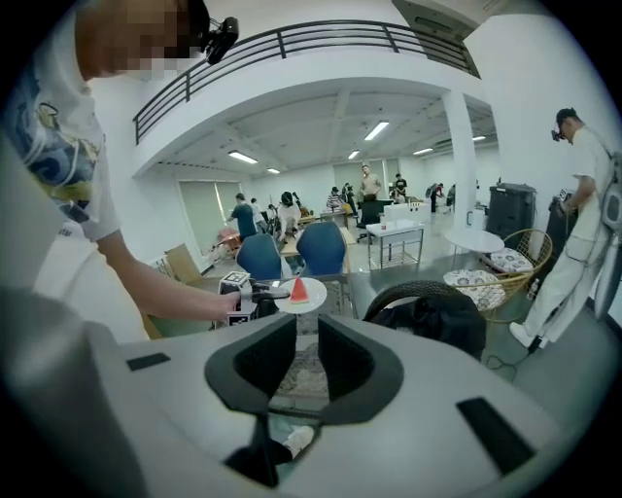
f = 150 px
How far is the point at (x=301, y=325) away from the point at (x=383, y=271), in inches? Roughly 65.7 inches.
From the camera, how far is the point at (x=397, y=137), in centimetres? Roughly 365.8 centimetres.
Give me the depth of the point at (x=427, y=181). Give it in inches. Roughly 190.5 inches.
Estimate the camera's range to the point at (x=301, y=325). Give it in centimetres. Roughly 52.0 centimetres.
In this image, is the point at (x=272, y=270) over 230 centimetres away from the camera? No.
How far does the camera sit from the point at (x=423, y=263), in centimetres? Roughly 178.6 centimetres.
